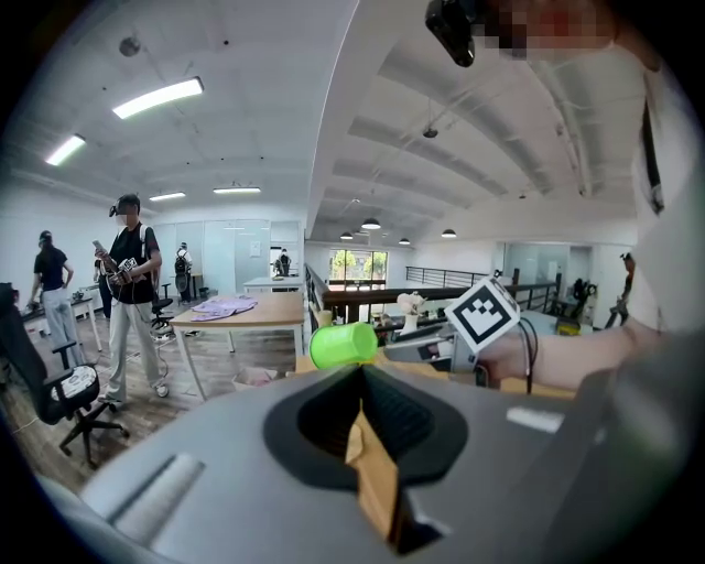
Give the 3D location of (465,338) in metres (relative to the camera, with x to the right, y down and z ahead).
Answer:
(0.130, 0.069, 0.172)

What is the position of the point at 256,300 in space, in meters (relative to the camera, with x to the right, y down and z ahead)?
(-0.991, 0.195, 1.503)

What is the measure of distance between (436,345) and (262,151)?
4616 millimetres

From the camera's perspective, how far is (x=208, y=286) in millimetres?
4087

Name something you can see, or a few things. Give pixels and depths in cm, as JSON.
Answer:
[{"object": "green cup", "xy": [345, 343], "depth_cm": 19.2}]

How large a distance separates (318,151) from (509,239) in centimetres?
622.0

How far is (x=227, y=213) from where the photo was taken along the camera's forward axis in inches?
157.75

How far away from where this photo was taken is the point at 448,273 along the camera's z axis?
623.6 centimetres

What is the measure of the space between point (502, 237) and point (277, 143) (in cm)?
691.8

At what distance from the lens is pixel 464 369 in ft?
0.590

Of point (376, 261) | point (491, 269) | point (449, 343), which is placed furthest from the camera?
point (376, 261)

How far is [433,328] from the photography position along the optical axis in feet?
0.905

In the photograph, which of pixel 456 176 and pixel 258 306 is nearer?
pixel 258 306

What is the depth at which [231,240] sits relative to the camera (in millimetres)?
4191

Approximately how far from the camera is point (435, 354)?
0.205 metres

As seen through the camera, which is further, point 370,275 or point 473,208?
point 370,275

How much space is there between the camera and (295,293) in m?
1.941

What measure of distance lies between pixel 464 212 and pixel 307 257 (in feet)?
21.514
